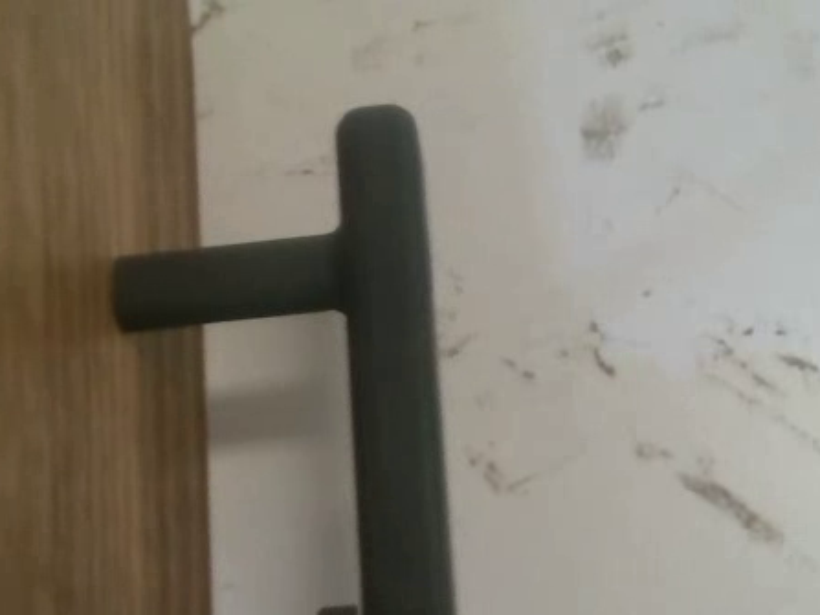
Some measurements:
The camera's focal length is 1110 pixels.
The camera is 10 inches above the tabletop.
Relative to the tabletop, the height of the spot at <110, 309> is 3 inches.
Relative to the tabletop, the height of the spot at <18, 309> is 4 inches.
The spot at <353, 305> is 3 inches above the tabletop.
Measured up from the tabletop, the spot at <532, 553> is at 0 inches.
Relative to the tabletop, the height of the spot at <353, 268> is 3 inches.
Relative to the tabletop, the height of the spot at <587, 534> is 0 inches.
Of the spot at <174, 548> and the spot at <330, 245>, the spot at <330, 245> is higher.
